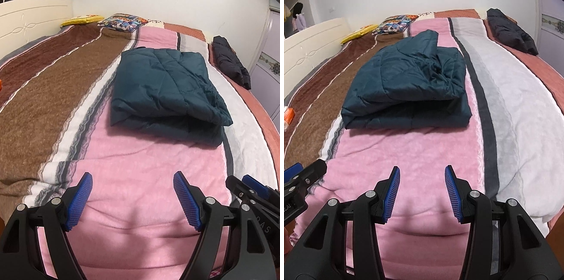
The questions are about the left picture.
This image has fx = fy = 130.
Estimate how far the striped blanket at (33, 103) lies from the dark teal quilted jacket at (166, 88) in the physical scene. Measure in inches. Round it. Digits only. 14
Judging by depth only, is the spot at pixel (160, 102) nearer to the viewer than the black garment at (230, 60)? yes
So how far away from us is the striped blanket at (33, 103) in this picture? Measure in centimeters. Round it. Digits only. 28
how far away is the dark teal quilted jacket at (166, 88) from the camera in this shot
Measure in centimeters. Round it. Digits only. 23
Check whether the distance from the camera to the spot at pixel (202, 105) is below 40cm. yes
